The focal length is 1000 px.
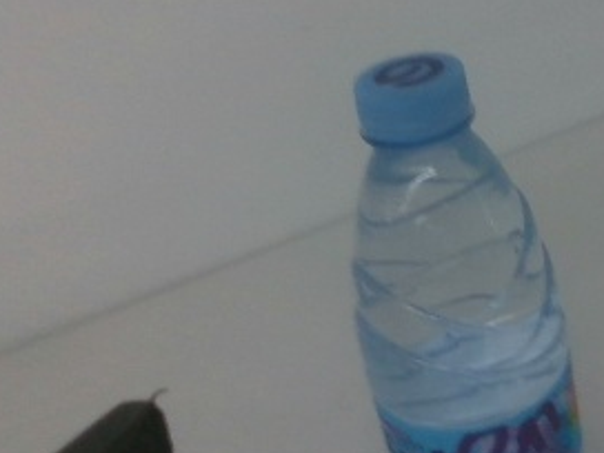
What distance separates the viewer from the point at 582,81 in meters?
0.56

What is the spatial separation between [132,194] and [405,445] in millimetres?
248

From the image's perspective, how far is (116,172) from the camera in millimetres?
505

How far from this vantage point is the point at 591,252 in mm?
465

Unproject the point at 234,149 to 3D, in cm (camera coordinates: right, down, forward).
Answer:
(-3.4, -3.9, 51.8)

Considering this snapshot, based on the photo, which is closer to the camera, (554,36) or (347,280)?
(347,280)

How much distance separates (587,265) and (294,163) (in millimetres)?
164

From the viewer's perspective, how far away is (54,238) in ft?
1.68

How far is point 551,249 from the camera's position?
47.4cm

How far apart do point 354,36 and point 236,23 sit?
6.0 centimetres

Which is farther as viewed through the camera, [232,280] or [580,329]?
[232,280]

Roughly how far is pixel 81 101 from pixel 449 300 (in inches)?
10.48

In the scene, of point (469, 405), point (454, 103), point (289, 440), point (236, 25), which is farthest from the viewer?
point (236, 25)

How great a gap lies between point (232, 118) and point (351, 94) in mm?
63

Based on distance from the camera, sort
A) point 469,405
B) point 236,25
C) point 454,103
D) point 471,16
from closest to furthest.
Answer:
point 454,103 < point 469,405 < point 236,25 < point 471,16

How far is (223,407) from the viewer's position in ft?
1.46

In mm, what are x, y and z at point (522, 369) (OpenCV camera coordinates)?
(64, 42, 288)

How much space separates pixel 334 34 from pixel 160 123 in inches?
3.74

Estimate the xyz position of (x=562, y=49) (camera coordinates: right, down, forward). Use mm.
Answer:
(145, -99, 548)

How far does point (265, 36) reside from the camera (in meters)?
0.49

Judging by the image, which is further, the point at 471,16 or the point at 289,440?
the point at 471,16

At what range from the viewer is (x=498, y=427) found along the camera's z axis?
0.29 metres

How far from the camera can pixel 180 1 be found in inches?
18.74
